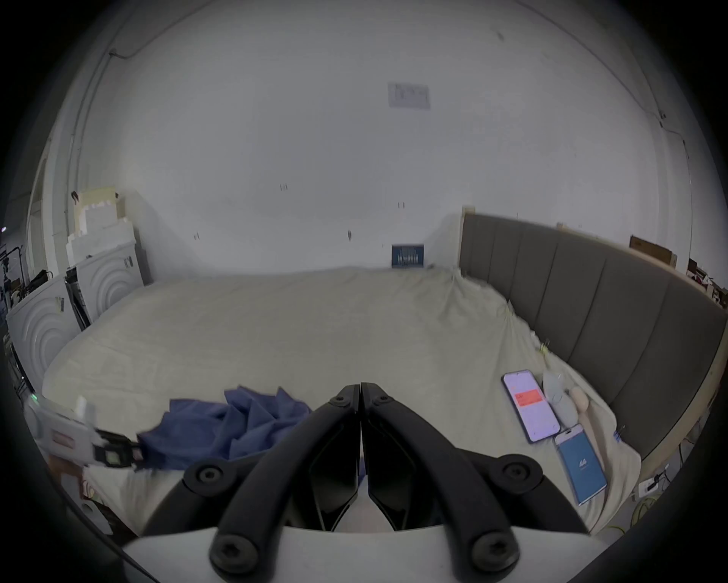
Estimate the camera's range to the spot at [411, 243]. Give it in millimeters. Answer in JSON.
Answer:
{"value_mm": 1118}
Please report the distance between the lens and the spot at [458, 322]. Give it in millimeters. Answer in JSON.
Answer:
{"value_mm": 566}
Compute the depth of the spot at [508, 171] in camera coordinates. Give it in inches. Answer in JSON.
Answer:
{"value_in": 37}
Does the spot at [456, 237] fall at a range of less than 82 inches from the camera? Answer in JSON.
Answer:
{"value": true}
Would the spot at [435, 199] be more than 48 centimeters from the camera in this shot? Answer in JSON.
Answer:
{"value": true}
